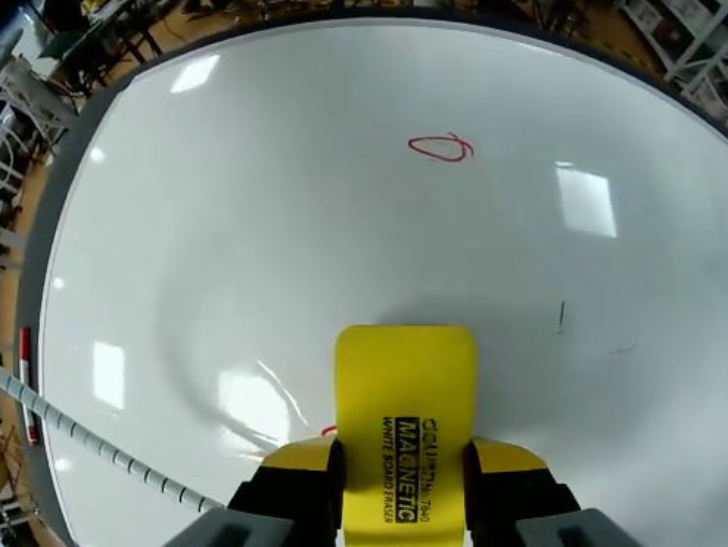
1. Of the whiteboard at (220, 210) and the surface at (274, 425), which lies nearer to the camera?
surface at (274, 425)
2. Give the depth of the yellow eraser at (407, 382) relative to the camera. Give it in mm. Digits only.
94
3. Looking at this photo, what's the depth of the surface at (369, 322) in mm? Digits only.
146
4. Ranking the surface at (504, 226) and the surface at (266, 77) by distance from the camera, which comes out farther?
surface at (266, 77)
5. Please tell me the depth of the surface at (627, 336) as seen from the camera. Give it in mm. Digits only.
125
